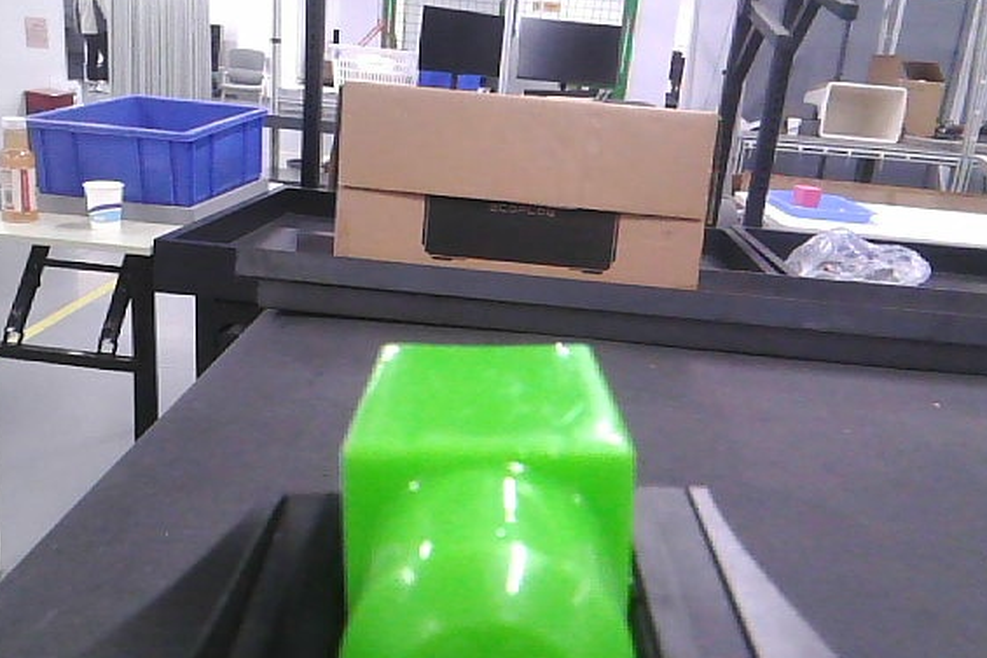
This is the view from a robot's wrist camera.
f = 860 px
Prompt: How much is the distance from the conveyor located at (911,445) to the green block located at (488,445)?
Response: 87.8 centimetres

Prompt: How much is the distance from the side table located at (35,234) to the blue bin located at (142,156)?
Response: 22.4 centimetres

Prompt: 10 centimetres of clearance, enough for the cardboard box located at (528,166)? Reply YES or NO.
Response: NO

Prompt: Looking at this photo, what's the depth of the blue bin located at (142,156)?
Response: 153.8 centimetres

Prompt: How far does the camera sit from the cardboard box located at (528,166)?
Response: 102.0 centimetres

